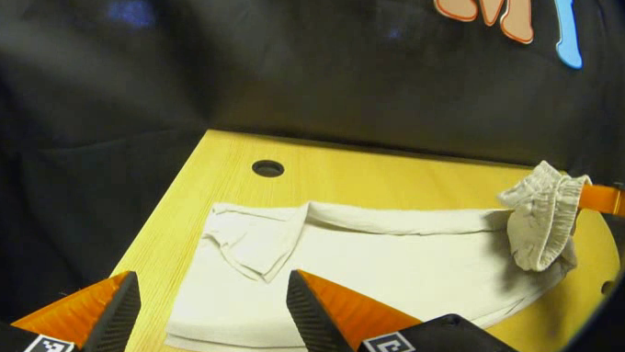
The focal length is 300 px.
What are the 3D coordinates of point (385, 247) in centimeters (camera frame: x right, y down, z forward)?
(10.0, 10.4, 36.8)

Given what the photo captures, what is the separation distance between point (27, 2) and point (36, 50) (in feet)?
0.355

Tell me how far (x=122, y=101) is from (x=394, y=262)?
0.508 m

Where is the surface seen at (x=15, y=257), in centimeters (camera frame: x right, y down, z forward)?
(-65.8, 25.1, 39.5)

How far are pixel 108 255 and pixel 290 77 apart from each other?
0.644m

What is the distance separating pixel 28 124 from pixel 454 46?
0.813 metres

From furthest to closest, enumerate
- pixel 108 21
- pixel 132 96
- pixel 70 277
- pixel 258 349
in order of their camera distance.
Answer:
1. pixel 70 277
2. pixel 132 96
3. pixel 108 21
4. pixel 258 349

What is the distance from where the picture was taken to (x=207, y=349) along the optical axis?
0.684 feet

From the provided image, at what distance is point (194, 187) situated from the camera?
15.74 inches

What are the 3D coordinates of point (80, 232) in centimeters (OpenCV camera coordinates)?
(-52.5, 17.0, 51.8)

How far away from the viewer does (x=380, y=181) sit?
0.509 metres

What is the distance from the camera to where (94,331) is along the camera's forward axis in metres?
0.070

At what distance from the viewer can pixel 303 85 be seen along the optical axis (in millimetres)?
483

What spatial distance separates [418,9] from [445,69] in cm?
13.1

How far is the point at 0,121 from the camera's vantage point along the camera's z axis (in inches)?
12.00

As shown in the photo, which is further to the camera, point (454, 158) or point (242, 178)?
point (454, 158)

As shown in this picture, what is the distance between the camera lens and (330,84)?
485 millimetres

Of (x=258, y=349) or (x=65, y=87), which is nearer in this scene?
(x=258, y=349)

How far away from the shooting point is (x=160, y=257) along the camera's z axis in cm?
27.9

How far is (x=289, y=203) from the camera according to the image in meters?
0.413

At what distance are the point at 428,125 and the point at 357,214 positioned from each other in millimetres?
302

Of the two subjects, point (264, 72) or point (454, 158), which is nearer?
point (264, 72)

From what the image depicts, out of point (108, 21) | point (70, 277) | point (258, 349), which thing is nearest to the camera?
point (258, 349)
